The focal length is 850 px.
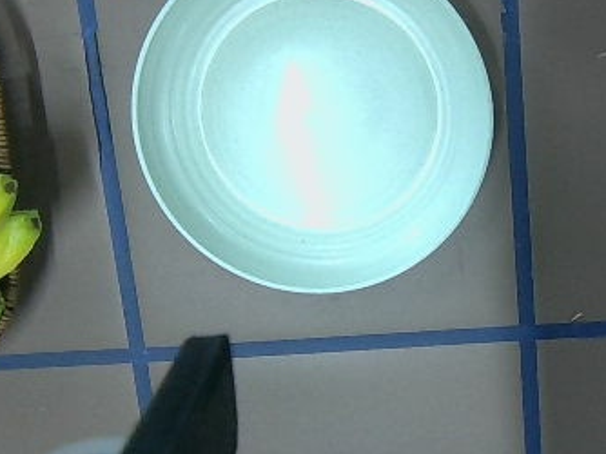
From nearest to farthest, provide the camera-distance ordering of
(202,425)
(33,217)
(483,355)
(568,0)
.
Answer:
(202,425) → (568,0) → (33,217) → (483,355)

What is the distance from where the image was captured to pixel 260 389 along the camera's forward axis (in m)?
0.542

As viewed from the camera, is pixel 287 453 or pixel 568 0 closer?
pixel 568 0

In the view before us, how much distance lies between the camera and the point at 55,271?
0.542m

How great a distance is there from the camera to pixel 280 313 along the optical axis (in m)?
0.525

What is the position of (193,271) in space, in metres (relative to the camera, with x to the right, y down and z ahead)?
(-0.064, 0.026, 0.527)

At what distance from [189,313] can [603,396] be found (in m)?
0.255

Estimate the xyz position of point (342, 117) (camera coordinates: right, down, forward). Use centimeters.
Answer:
(2.2, -6.2, 47.7)

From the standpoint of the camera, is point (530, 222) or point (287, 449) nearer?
point (530, 222)

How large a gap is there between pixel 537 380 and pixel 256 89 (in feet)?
0.787

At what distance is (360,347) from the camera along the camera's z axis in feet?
1.716

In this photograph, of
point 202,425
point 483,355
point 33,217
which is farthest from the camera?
point 483,355

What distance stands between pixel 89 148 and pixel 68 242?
6.1cm

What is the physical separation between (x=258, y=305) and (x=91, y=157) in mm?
131

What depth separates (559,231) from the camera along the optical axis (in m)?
0.480

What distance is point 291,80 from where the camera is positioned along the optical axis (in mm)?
476

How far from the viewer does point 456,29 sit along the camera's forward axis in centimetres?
44.1

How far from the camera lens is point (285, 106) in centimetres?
48.1

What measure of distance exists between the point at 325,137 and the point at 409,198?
59 mm

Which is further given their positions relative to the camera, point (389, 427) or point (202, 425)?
point (389, 427)

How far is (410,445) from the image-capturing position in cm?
53.7

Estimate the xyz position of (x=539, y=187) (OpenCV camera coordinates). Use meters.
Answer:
(0.135, -0.022, 0.474)

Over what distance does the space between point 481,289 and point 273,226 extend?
12.8 centimetres
